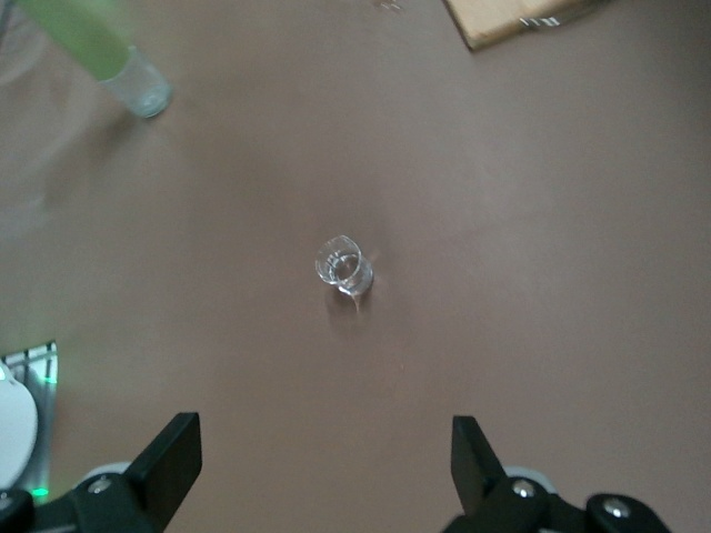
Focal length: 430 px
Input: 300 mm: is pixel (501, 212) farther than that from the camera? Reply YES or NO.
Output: YES
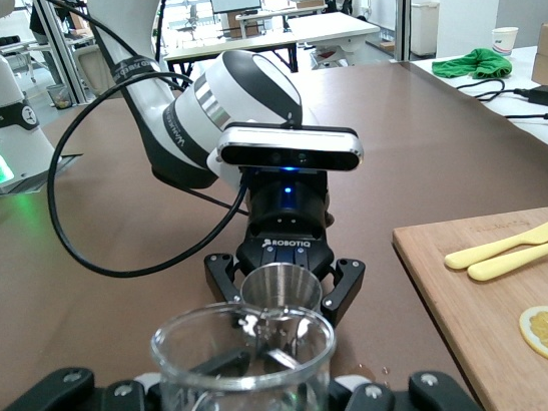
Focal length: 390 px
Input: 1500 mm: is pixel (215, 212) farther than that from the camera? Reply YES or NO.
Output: NO
